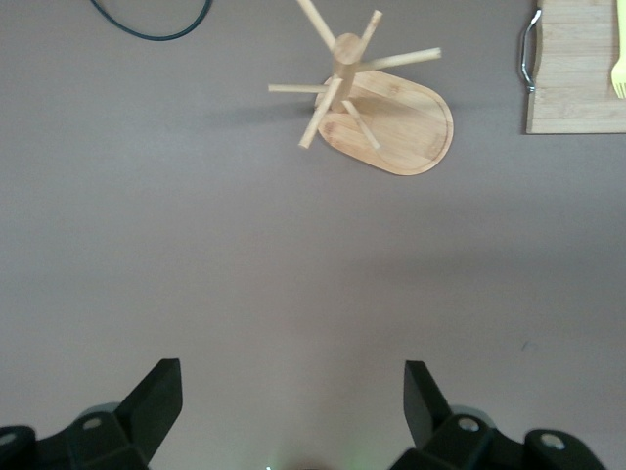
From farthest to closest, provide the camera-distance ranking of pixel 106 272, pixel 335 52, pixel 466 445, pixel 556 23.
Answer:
pixel 106 272 > pixel 556 23 > pixel 335 52 > pixel 466 445

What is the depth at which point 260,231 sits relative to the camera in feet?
2.066

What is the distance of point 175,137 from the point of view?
0.604 m

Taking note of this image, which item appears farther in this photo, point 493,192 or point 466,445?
point 493,192

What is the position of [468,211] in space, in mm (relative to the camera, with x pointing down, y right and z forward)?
(-44, 248, 618)

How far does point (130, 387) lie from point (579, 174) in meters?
0.852

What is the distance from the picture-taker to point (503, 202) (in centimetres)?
61.4

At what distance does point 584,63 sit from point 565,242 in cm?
27.5

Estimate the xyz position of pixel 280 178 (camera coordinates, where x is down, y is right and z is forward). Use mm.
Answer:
(-98, -58, 614)

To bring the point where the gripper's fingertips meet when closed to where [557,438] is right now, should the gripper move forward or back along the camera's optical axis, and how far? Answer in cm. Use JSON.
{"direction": "back", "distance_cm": 6.8}

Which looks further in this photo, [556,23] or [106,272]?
[106,272]

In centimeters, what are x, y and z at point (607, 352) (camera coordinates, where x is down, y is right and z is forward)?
(19.9, 51.2, 65.9)

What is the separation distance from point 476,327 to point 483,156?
29.0 centimetres

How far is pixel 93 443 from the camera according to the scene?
0.315 ft

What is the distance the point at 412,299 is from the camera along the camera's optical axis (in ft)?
2.121

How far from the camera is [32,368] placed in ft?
2.234

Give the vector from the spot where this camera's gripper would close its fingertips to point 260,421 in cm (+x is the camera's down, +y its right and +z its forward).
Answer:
(27.3, -9.2, 53.0)

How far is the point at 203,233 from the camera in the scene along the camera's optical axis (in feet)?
2.073

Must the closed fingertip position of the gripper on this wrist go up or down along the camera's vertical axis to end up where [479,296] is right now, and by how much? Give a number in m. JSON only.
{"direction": "down", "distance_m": 0.035}

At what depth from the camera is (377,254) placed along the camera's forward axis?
0.634 m

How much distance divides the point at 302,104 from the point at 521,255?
0.437 m

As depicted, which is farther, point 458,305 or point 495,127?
point 458,305

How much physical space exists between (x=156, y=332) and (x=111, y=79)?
1.387 ft

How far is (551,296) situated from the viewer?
0.642 m

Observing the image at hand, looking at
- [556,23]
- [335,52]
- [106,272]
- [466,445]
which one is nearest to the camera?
[466,445]

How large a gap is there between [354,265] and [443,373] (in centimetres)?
25.5

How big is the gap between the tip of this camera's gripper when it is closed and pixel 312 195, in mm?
473
